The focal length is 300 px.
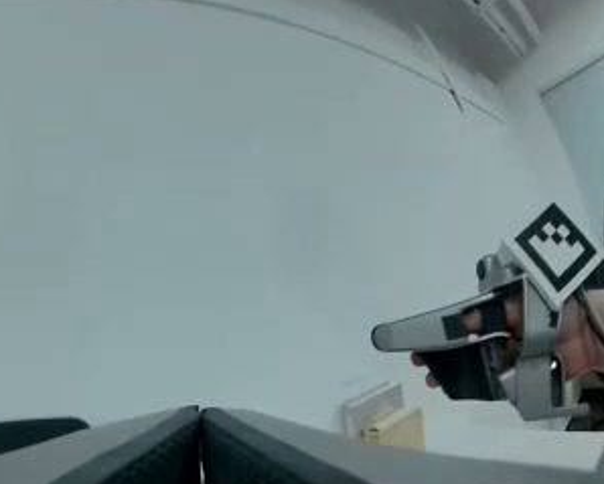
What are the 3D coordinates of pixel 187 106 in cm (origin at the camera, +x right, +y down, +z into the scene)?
(-24.3, -31.5, 62.9)

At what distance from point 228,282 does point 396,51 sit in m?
1.398

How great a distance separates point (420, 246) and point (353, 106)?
48.2 centimetres

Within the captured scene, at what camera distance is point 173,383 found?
0.461 meters

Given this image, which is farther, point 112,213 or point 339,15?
point 339,15

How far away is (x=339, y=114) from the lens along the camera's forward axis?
36.61 inches

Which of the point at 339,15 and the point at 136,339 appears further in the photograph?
the point at 339,15

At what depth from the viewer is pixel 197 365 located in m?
0.495

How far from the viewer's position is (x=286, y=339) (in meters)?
0.615

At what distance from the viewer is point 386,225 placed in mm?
895

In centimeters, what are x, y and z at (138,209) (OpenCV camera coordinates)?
(-29.5, -6.3, 50.4)

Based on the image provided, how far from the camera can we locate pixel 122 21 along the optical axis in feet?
1.949

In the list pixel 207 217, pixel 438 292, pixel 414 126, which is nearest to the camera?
pixel 207 217

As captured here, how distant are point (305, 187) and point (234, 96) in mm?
288

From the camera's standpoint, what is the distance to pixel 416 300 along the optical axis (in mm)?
889

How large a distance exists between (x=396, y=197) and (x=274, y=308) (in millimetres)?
554

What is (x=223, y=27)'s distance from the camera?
2.562 ft

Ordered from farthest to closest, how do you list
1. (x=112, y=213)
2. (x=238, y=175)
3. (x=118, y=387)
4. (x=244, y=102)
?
(x=244, y=102), (x=238, y=175), (x=112, y=213), (x=118, y=387)

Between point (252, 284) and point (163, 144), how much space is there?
1.129 ft

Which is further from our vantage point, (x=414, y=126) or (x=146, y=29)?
(x=414, y=126)

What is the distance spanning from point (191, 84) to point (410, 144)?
0.793 meters

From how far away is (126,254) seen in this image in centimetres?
47.1

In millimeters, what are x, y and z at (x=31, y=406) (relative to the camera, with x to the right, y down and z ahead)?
(-400, 266, 312)
